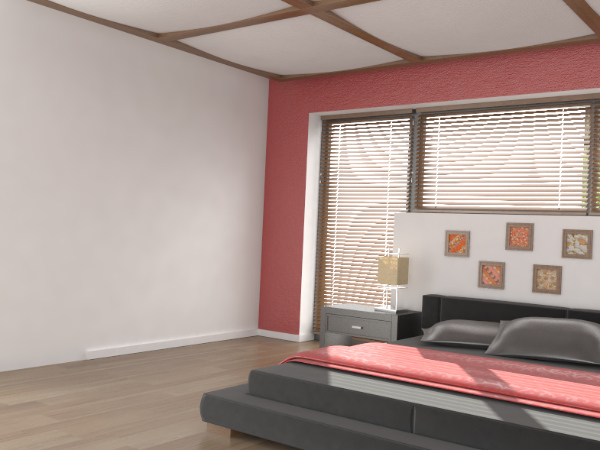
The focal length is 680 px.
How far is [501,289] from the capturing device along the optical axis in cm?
494

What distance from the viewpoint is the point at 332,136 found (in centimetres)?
635

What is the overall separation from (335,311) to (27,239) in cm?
230

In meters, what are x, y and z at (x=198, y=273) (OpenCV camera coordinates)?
(-0.88, 0.42, 5.87)

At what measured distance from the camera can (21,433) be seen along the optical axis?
3210 millimetres

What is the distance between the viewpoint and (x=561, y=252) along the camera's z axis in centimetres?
469

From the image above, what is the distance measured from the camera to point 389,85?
5.71m

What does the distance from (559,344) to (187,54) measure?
371 cm

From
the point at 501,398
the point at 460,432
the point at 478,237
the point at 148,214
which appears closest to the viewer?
the point at 460,432

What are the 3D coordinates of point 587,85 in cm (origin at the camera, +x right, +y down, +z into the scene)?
(202, -98, 472)

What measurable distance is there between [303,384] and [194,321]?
2847 mm

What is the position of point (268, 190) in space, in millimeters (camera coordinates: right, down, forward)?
(-298, -328, 6493)

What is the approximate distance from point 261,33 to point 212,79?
137 centimetres

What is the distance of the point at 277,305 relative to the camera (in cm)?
638

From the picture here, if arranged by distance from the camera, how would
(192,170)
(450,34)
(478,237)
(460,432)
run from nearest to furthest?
(460,432)
(450,34)
(478,237)
(192,170)

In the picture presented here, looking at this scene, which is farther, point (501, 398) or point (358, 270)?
point (358, 270)

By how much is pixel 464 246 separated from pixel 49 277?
3.03 metres

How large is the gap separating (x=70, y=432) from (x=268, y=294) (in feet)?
10.9

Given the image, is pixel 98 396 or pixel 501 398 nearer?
pixel 501 398

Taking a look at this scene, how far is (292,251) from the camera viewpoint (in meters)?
6.29

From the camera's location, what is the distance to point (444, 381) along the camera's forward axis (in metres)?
3.10

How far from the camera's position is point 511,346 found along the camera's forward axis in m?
4.02
